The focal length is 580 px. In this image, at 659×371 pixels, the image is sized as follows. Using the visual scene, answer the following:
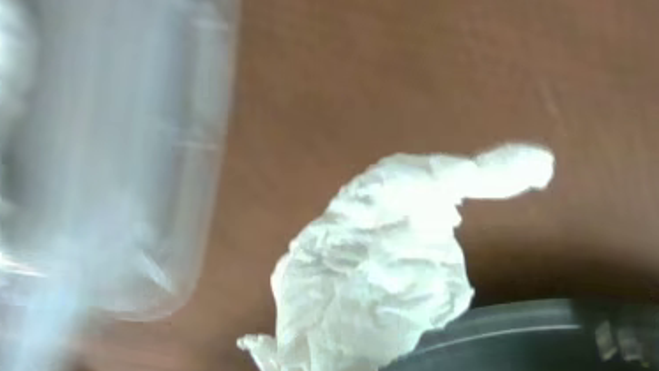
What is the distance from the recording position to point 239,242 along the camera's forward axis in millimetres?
230

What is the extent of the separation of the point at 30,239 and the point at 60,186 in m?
0.023

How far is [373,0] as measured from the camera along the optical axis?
0.222 m

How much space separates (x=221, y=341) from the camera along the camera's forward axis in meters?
0.232

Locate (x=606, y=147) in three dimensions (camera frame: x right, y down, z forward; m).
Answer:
(0.108, -0.015, 0.220)

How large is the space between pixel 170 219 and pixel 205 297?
0.034 metres

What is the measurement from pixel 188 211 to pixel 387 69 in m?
0.096

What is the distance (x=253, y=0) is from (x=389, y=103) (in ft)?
0.215

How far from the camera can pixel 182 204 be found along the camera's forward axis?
0.745ft

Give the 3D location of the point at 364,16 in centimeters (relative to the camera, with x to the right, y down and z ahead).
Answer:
(1.4, -6.5, 22.2)

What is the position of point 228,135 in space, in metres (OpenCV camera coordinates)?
(-0.039, -0.020, 0.227)

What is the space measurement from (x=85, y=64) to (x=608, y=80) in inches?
7.93

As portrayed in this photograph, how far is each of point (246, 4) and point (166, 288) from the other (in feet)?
0.382

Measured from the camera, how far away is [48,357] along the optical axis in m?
0.236

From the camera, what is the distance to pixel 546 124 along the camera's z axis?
0.221 metres

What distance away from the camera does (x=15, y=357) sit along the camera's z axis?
0.771 feet

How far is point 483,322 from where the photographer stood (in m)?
0.216

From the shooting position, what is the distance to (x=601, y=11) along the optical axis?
0.217 meters
